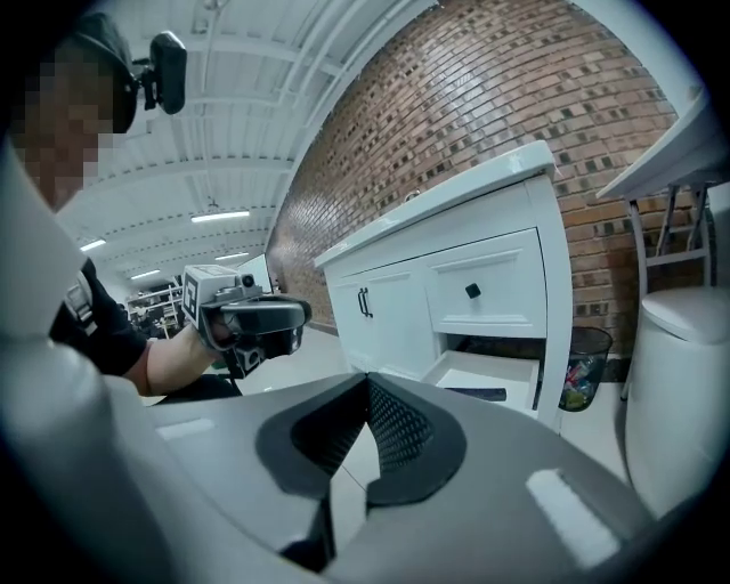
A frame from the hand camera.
From the lens, the drawer at (492, 368) is about 0.375 meters away.
Checking pixel (423, 269) against pixel (291, 153), the one with less depth is pixel (423, 269).
Pixel (423, 269) and the drawer at (492, 368) sit about 0.330 meters from each other.
In this image, the depth of pixel (333, 301) is roughly 0.941 meters.
Measured from the camera, pixel (342, 176) is 1.397 meters away.
The depth of pixel (355, 270) is 0.713 meters.
The estimated depth of pixel (276, 160) from the camera is 2.258 meters.
Relative to the camera, pixel (485, 200) sits at a depth of 0.295 meters.
